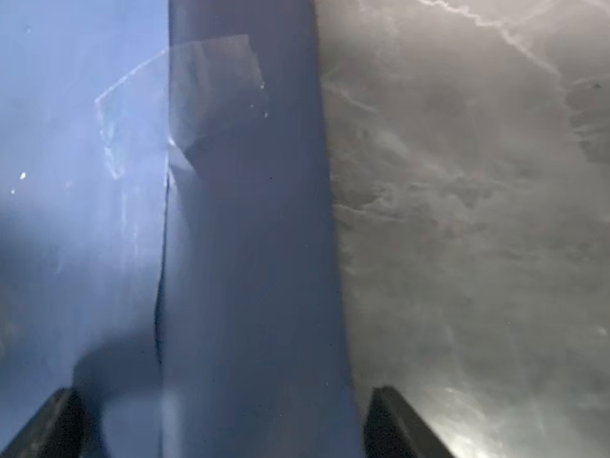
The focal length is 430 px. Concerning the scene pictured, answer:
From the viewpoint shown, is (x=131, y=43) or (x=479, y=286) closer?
(x=131, y=43)

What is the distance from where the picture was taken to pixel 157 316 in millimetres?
83

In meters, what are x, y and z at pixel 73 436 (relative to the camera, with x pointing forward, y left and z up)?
(0.084, 0.046, -0.038)

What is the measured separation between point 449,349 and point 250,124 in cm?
8.3

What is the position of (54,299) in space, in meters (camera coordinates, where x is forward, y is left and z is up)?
(0.098, 0.060, -0.016)

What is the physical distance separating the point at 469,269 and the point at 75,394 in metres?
0.105

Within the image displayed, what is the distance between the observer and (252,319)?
0.324 ft

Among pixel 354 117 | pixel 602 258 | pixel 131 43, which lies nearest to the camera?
pixel 131 43

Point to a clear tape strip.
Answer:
(179, 101)

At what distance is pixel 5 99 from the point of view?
4.38 inches

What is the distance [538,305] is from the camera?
0.128 meters

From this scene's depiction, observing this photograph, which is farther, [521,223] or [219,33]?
[521,223]

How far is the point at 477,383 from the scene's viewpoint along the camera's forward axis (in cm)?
13.5

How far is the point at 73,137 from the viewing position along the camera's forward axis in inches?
3.74

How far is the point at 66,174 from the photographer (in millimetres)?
96

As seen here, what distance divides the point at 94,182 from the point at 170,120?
2.4 centimetres

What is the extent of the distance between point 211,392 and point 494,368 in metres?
0.080

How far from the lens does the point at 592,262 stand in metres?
0.122
